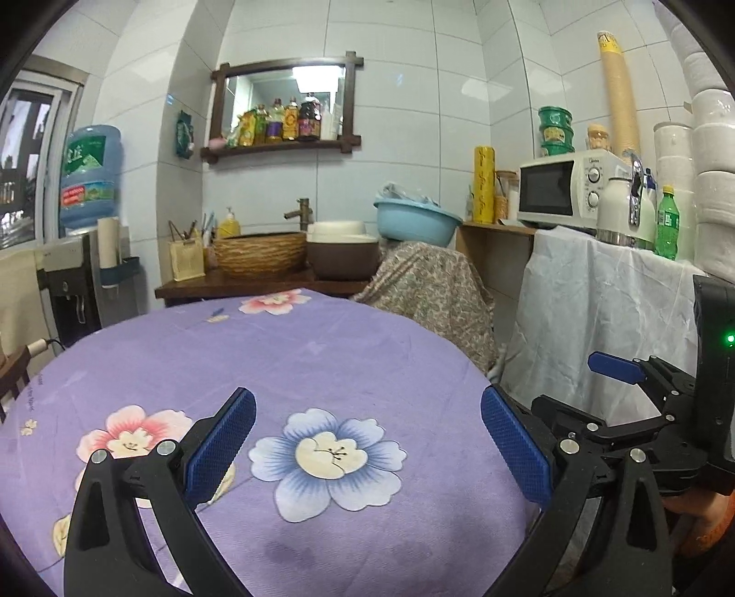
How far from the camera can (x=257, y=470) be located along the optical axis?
21.0 centimetres

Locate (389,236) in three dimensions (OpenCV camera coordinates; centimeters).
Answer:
(7.7, -26.8, 103.1)

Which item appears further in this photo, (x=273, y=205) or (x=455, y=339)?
(x=273, y=205)

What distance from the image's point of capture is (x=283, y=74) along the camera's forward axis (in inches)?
40.22

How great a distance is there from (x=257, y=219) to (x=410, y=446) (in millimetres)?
1278

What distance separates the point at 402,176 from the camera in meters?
1.258

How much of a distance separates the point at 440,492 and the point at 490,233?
1403 mm

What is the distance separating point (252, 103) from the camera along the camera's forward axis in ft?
3.493

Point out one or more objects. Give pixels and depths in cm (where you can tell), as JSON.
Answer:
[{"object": "purple flowered cloth", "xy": [322, 363], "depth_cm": 39.7}, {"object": "microwave", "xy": [565, 188], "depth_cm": 68.2}, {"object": "water dispenser", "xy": [90, 179]}]

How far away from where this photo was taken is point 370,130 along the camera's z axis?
46.03 inches

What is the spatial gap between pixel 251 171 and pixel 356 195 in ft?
1.760

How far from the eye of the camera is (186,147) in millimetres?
856

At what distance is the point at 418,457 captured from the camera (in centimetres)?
23.5

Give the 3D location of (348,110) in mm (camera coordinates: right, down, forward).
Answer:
(-95, -942, 1101)

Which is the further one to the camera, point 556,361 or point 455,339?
point 455,339

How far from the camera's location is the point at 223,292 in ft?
2.860

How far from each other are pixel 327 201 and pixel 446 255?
0.651m

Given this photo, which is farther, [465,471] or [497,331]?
[497,331]
